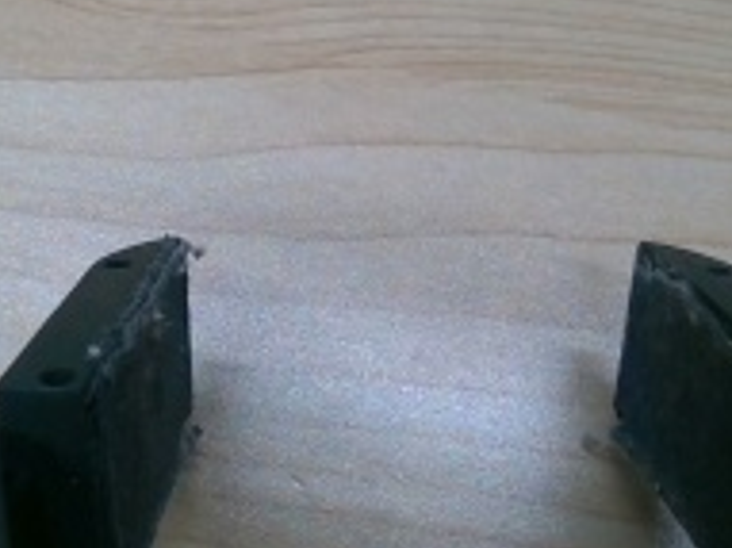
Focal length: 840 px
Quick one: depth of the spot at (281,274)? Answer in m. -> About 0.117 m.
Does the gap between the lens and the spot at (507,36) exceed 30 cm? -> No.
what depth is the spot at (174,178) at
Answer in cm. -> About 12.4 cm.
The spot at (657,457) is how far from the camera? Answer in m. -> About 0.087 m.
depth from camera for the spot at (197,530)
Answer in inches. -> About 3.9 in.
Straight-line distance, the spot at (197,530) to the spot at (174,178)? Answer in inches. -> About 2.1 in.
